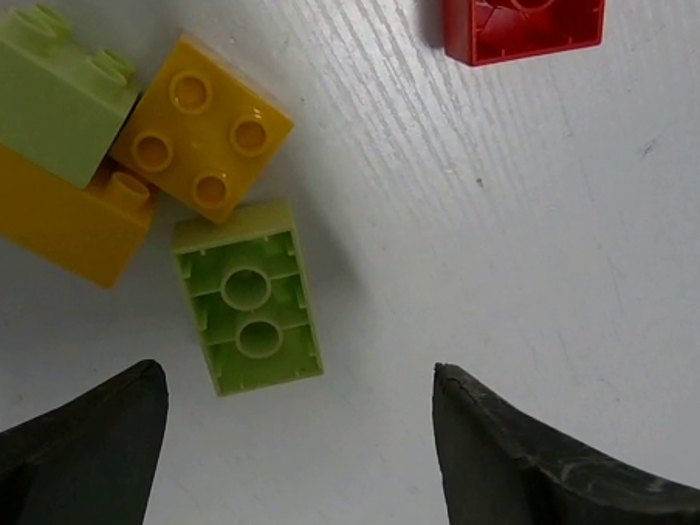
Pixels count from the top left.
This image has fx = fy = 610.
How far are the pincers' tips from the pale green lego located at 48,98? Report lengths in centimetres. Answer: 8.1cm.
